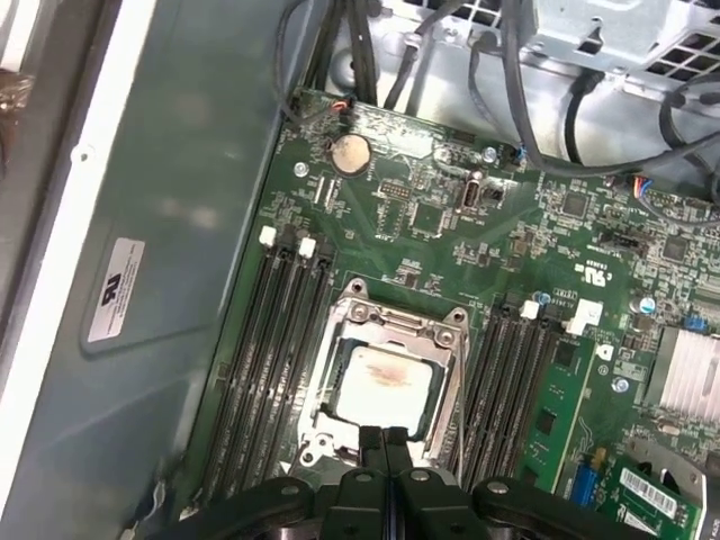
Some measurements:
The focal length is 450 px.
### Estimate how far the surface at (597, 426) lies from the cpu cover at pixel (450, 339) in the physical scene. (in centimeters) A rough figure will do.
Roughly 9 cm in a straight line.

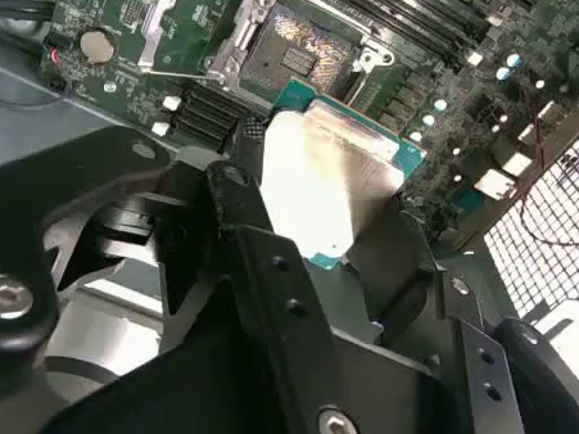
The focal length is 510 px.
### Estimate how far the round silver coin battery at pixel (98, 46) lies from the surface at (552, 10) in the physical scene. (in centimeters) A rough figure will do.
Roughly 27 cm in a straight line.

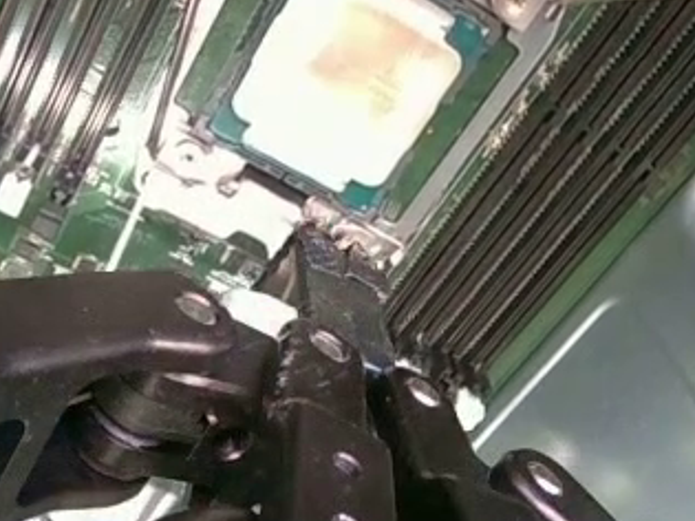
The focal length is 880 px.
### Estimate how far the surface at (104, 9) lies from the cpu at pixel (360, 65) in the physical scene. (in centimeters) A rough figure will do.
Roughly 6 cm in a straight line.

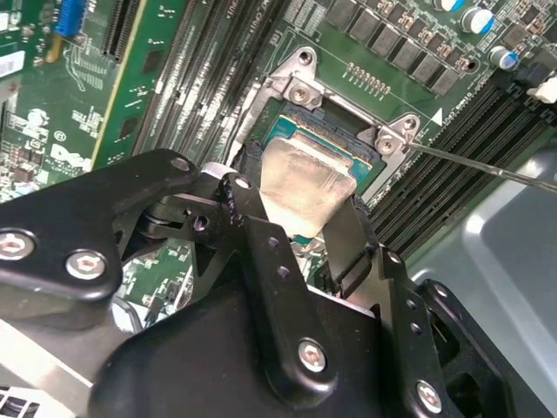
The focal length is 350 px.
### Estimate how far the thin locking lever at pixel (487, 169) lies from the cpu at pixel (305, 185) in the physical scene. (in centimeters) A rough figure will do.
Roughly 7 cm in a straight line.

